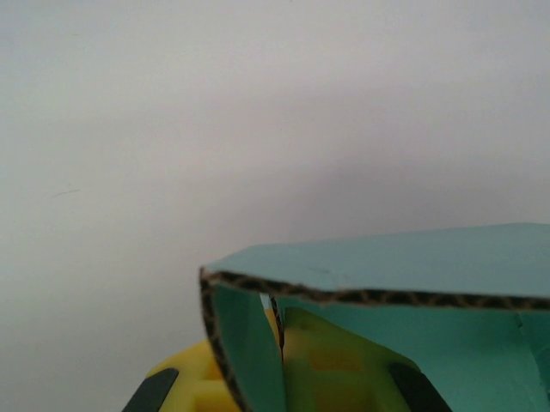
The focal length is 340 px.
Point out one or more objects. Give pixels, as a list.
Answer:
- paper box [412,257]

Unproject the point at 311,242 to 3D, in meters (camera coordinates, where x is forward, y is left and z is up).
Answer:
(0.210, -0.025, -0.023)

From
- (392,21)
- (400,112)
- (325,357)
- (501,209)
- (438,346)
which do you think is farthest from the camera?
(392,21)

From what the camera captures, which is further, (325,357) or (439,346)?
(439,346)

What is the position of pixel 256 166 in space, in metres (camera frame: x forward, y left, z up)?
(0.240, 0.011, 0.028)

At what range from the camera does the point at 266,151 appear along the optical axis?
246 mm

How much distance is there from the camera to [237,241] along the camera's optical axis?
0.214 meters

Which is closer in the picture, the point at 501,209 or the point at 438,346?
the point at 438,346

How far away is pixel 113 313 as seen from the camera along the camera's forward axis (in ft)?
0.636

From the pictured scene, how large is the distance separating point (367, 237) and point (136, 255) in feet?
0.479

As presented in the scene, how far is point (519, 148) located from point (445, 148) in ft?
0.184

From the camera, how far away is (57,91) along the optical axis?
272 millimetres

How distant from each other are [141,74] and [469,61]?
282 millimetres

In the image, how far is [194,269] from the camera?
206 millimetres

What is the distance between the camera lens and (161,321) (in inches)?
7.57

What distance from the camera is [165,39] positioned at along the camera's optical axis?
301 mm

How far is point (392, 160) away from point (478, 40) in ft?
0.536

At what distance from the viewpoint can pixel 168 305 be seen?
0.196 m
